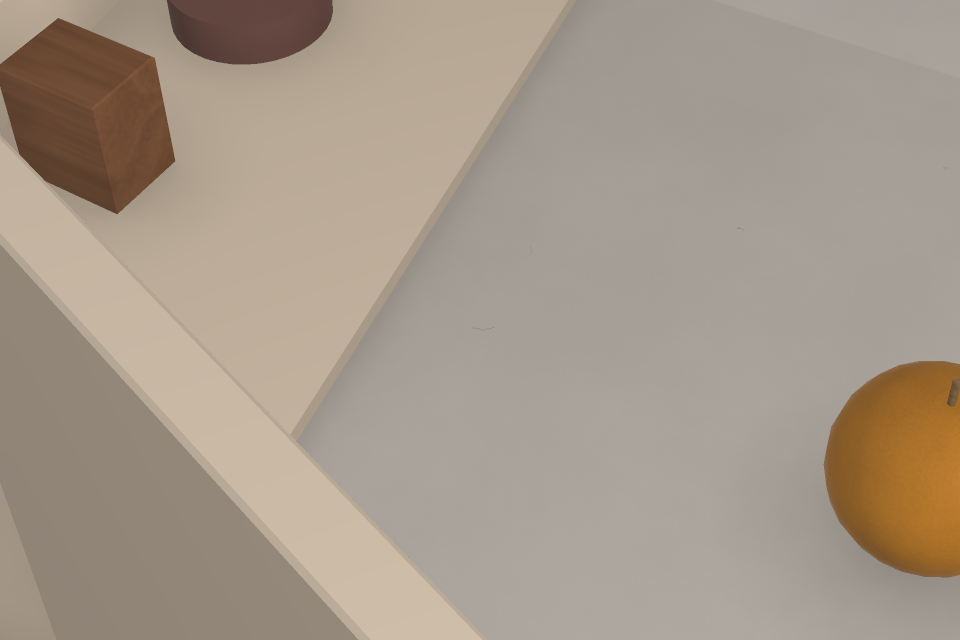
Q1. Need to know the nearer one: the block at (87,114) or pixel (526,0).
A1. the block at (87,114)

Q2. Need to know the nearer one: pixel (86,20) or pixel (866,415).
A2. pixel (866,415)

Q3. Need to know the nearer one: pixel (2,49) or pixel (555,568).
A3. pixel (555,568)

